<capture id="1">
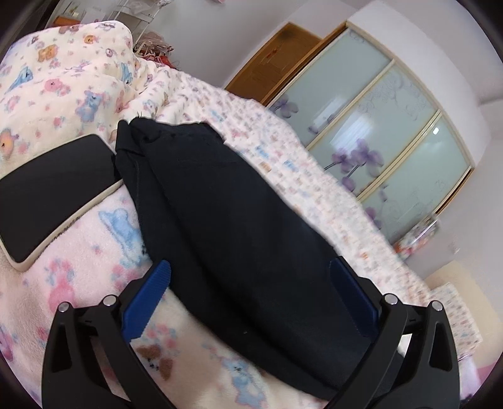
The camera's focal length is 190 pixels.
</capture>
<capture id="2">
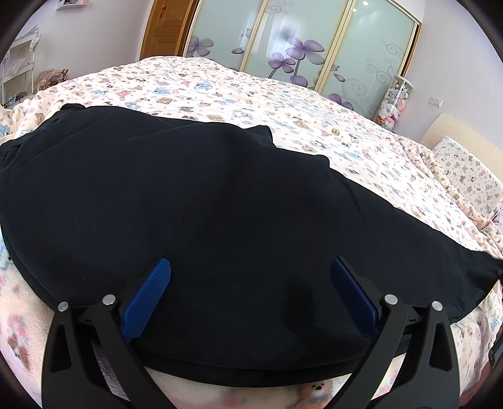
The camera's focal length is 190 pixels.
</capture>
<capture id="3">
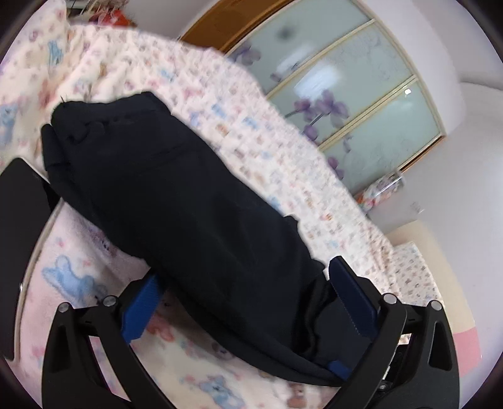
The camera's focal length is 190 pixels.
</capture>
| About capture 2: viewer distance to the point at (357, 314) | 7.2 cm |
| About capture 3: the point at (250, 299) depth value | 17.3 cm |
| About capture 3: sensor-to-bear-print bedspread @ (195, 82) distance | 40.5 cm |
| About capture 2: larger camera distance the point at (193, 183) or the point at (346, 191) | the point at (346, 191) |
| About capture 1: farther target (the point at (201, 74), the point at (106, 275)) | the point at (201, 74) |
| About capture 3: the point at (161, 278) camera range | 10.3 cm |
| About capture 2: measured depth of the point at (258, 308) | 10.6 cm |
